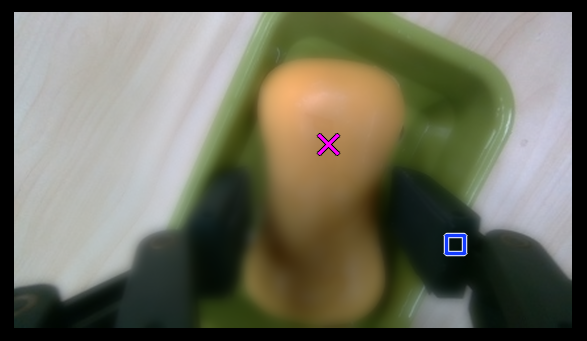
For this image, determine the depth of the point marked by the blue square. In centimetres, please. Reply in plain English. The distance between the lens and the point marked by the blue square is 6.7 centimeters.
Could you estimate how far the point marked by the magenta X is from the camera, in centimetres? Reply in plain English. The range from the camera to the point marked by the magenta X is 7.6 centimeters.
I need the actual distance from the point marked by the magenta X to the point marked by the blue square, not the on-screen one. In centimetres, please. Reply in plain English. distance from the point marked by the magenta X to the point marked by the blue square is roughly 3.9 centimeters
